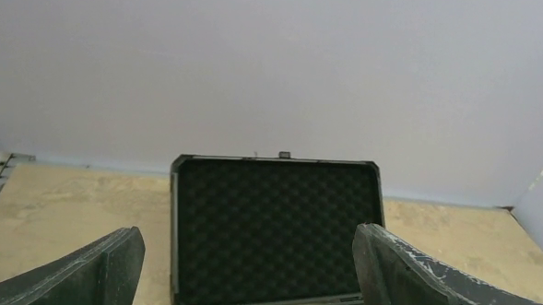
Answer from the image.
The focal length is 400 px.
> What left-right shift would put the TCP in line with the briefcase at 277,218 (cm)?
Right by 1.8 cm.
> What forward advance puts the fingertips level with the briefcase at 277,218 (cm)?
25.9 cm.
